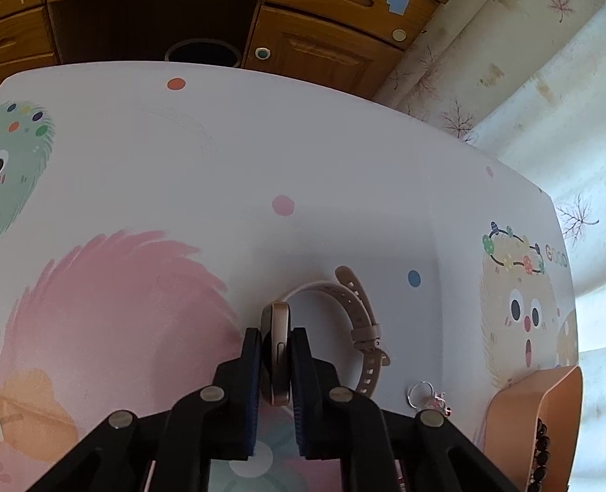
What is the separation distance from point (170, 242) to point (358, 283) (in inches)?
3.76

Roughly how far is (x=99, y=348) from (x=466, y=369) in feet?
0.719

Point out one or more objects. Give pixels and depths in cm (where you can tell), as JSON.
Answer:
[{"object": "pink-strapped watch", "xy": [362, 317], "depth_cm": 14.3}, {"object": "curtain", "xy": [560, 106]}]

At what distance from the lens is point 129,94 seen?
0.499 ft

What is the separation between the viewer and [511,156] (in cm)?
35.7

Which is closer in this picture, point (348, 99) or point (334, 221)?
point (334, 221)

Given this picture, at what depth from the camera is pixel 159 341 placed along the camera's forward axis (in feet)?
0.380

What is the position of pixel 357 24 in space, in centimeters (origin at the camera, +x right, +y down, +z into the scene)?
(12.9, -46.7, 48.9)

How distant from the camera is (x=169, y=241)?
0.133 meters

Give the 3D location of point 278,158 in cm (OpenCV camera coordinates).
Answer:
(-1.4, -5.2, 17.0)

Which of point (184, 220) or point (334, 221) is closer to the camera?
point (184, 220)

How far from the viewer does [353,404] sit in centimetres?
6.9

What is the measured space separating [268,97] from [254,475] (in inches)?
8.85

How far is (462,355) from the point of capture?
0.561 ft

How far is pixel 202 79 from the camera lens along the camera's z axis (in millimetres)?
174

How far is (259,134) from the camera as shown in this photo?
17.2 cm

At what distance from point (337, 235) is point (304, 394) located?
103mm

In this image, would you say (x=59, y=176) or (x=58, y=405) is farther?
(x=59, y=176)
